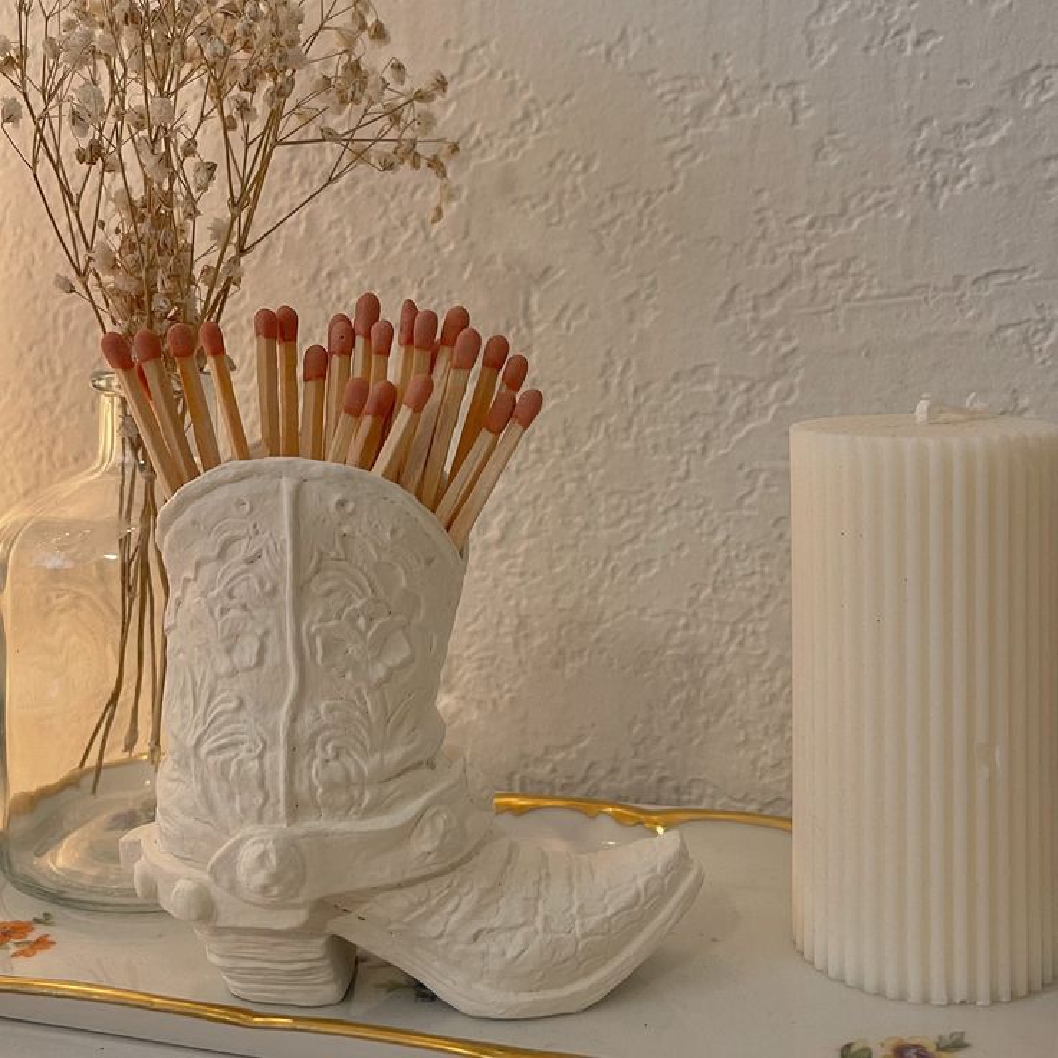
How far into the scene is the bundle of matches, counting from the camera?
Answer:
~13.1 inches
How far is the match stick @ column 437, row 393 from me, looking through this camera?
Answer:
~13.3 inches
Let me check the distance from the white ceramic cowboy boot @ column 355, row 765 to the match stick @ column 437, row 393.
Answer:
~2.4 inches
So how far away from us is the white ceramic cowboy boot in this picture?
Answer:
~12.9 inches
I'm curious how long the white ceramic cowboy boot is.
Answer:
~3.8 inches
